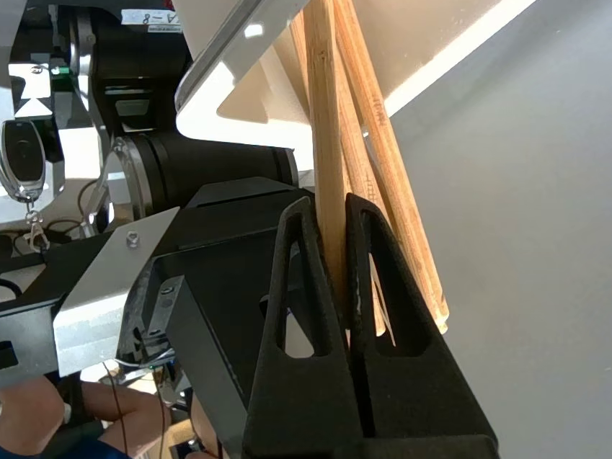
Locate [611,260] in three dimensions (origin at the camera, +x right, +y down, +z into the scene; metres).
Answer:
(0.090, 0.009, 0.141)

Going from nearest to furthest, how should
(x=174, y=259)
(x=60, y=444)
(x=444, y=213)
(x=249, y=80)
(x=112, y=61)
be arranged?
(x=249, y=80)
(x=444, y=213)
(x=174, y=259)
(x=112, y=61)
(x=60, y=444)

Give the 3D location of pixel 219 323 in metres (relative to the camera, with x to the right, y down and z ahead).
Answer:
(-0.066, 0.071, 0.348)

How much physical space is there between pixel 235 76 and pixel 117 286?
0.267 m

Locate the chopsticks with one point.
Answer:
(324, 112)

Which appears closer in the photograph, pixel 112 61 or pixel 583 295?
pixel 583 295

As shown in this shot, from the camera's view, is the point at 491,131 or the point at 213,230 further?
the point at 213,230

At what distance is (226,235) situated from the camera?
1.260 feet

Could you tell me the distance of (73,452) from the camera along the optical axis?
1.340 m

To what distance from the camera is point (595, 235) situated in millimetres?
143

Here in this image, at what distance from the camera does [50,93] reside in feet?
1.885

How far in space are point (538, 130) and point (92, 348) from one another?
0.357 m

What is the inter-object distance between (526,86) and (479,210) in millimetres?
43

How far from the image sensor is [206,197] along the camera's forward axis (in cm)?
40.5

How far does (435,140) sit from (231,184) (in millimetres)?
277

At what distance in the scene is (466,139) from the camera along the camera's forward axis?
0.168 m

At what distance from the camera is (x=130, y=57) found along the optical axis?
0.570 m

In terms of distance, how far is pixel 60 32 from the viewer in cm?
51.3
